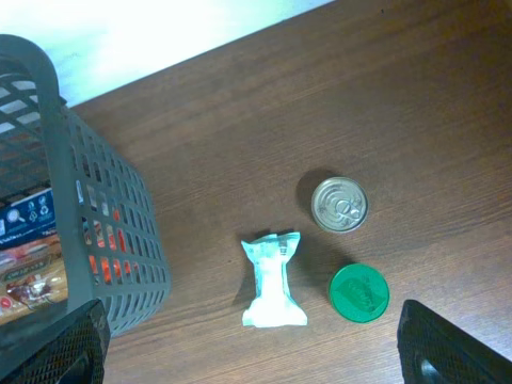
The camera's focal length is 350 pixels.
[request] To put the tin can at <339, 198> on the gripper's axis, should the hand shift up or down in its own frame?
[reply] To aim directly at the tin can at <339, 198>, the end effector must shift, in its own frame, down.
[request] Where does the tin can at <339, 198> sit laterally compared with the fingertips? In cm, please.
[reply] 11.2cm to the right to line up with the tin can at <339, 198>.
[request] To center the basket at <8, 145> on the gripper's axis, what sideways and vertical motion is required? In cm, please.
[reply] To center the basket at <8, 145> on the tool axis, the gripper moves 30.2cm to the left and 5.1cm down.
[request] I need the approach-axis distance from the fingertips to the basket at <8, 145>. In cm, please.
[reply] 32.7cm.
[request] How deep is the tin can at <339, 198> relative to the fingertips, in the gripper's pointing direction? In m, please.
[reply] Around 0.349m to go.
